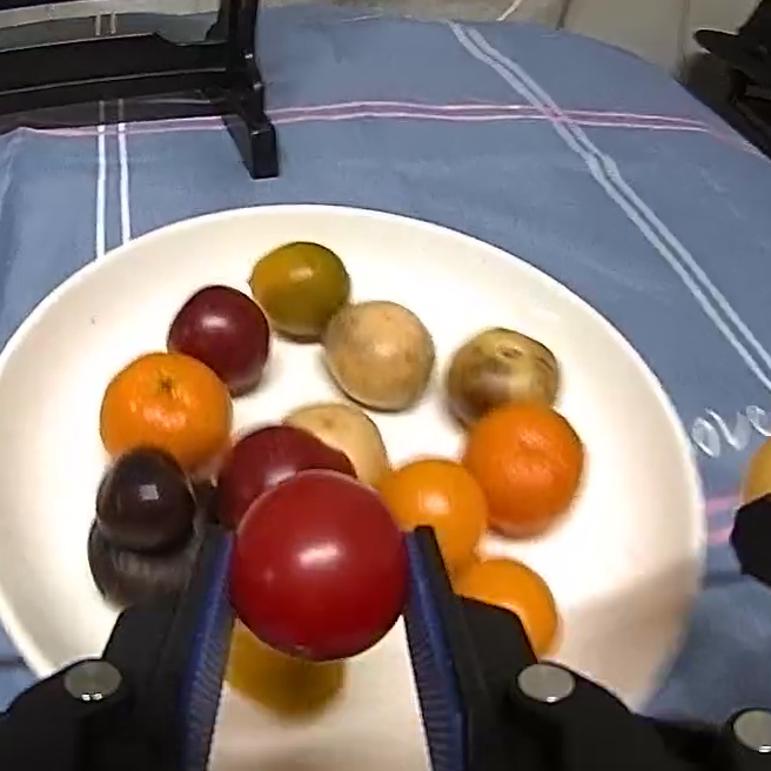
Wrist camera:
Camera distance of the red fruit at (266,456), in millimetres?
It's roughly 196 mm from the lens.
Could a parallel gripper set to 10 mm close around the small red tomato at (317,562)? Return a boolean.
false
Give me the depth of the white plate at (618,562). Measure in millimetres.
About 233 mm from the camera.
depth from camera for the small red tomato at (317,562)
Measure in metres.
Close to 0.106 m.
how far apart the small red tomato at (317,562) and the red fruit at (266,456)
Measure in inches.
Estimated: 3.6 in.
